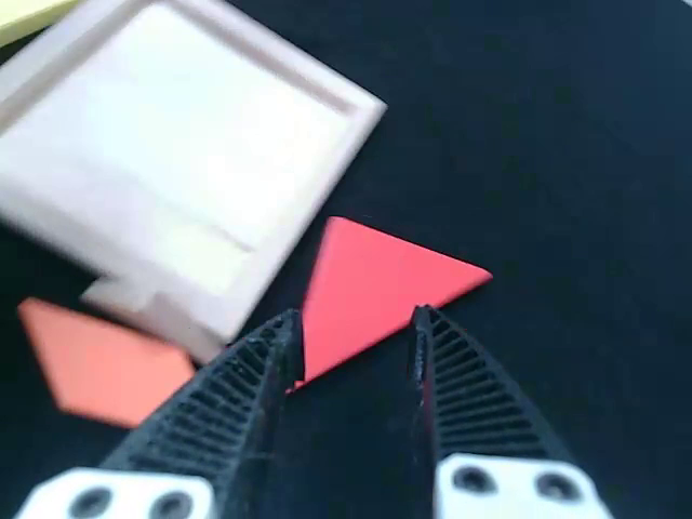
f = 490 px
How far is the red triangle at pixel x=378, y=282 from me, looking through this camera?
The depth is 17.9 cm.

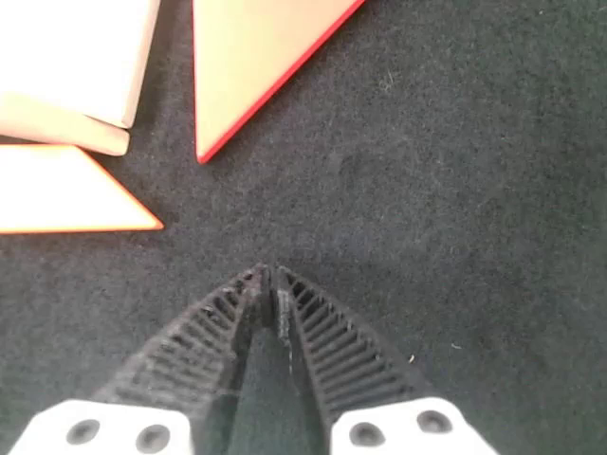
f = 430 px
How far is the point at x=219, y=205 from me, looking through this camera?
The depth is 14.0 cm.

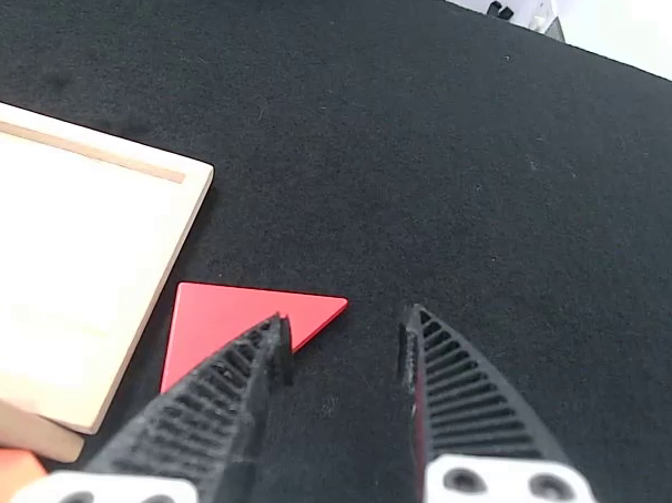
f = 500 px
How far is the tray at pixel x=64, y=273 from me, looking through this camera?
The depth is 18.9 cm.

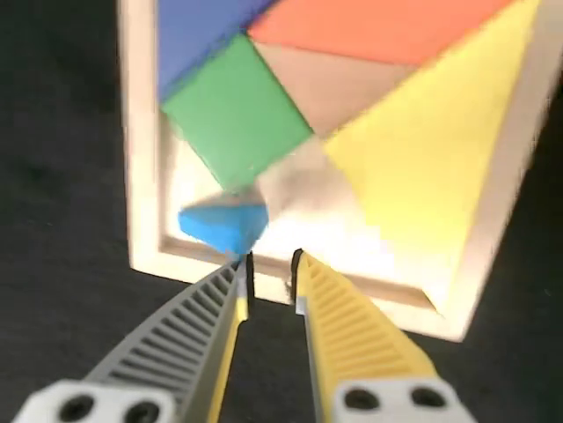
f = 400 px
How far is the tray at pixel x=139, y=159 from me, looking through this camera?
The depth is 14.2 cm.

